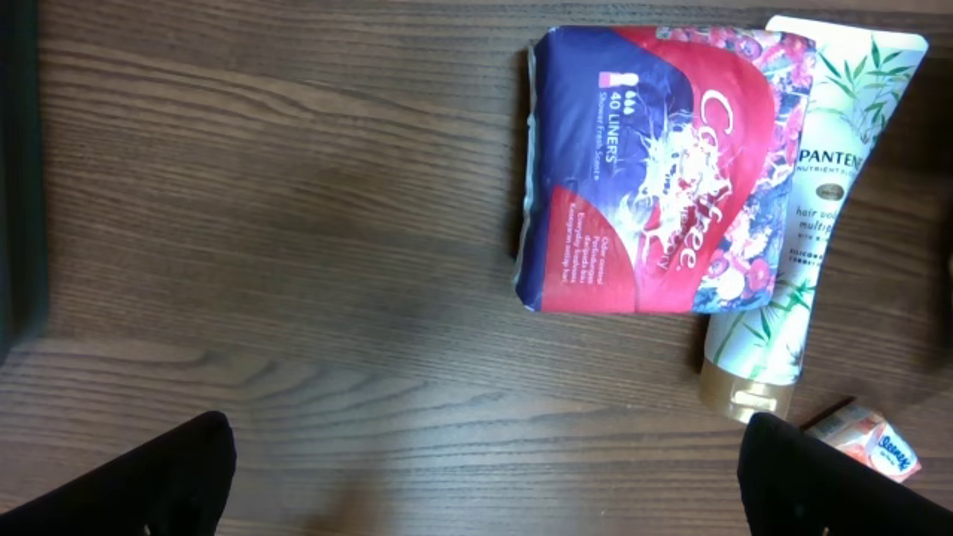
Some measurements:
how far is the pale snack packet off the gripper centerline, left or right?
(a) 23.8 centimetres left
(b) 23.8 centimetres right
(b) 23.8 centimetres right
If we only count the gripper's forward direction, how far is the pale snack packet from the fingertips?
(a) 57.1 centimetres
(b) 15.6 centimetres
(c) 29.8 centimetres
(b) 15.6 centimetres
